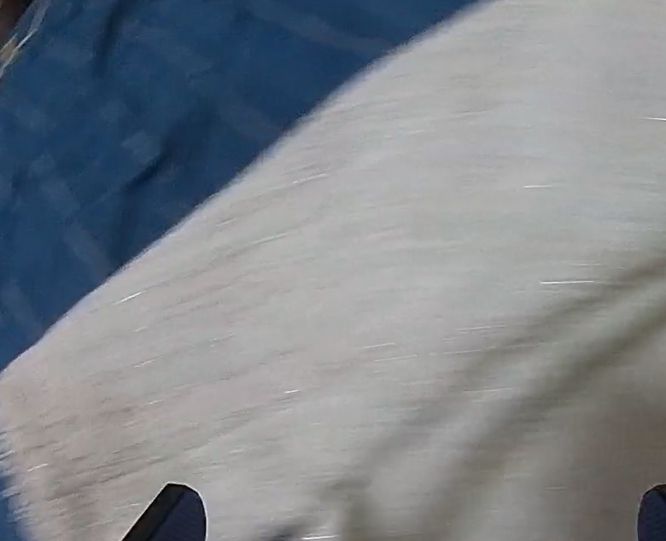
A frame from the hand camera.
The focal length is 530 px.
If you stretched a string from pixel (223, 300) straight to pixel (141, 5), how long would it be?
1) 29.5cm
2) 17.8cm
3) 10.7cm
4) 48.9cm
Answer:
1) 29.5cm
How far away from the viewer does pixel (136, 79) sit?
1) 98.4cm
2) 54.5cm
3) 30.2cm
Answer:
3) 30.2cm
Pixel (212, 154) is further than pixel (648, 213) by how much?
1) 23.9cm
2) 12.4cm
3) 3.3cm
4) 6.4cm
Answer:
2) 12.4cm
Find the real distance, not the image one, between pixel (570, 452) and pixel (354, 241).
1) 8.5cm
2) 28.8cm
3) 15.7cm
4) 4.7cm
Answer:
1) 8.5cm
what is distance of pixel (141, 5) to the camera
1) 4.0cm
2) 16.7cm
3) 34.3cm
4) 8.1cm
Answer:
3) 34.3cm
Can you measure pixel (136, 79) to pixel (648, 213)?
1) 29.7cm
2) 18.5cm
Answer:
1) 29.7cm
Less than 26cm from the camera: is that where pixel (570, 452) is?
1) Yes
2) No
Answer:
1) Yes
